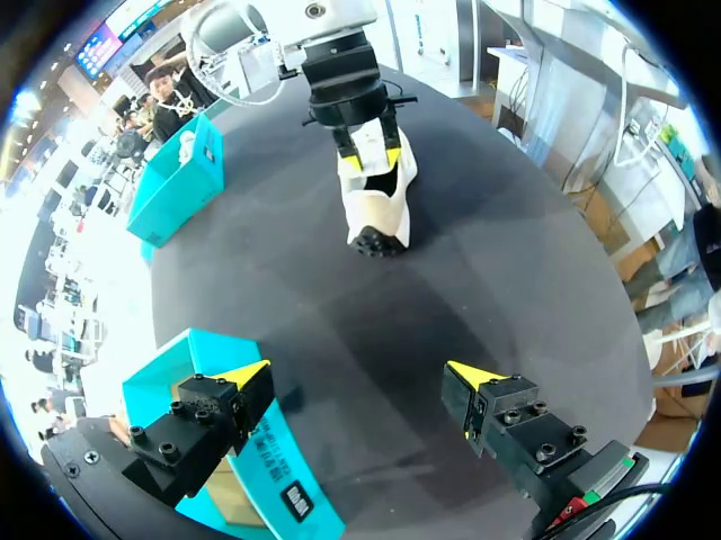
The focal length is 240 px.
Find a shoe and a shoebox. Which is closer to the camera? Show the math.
Shoe: pixel (372, 199), depth ≈ 27.7 cm
Shoebox: pixel (174, 191), depth ≈ 43.3 cm
Comparison: 27.7 < 43.3
Closer: shoe
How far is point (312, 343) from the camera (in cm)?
34.1
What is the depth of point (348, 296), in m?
0.354
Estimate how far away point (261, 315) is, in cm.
37.5
